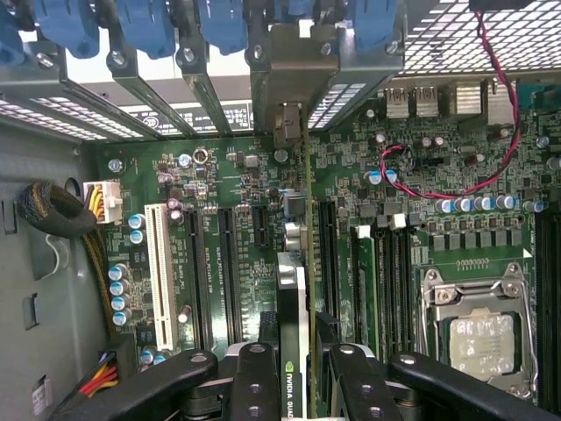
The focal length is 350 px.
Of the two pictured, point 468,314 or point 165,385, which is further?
point 468,314

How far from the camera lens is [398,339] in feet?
0.726

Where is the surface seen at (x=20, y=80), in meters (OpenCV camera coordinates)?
(-0.075, -0.039, 0.099)

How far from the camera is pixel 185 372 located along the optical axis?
8.8cm

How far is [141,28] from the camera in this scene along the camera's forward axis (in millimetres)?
88

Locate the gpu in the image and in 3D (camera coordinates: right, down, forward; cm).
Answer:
(294,290), at (0.5, 2.9, 13.1)

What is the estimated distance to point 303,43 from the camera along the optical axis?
0.331 feet

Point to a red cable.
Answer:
[414,191]

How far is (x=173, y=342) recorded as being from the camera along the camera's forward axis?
20.2 centimetres

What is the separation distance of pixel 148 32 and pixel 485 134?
0.210 metres

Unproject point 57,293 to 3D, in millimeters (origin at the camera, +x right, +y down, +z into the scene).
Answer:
(-111, 39, 171)

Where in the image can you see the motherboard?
[228,174]

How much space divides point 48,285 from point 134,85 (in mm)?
113

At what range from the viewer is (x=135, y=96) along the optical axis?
124mm

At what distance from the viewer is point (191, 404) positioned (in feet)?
0.288

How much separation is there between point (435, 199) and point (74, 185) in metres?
0.217

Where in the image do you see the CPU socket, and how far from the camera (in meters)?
[478, 338], 0.220 meters

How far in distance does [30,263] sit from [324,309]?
6.25 inches

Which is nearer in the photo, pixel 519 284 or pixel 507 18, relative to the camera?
pixel 507 18

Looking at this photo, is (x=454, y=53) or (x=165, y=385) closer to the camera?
(x=165, y=385)

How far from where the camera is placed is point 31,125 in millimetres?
148
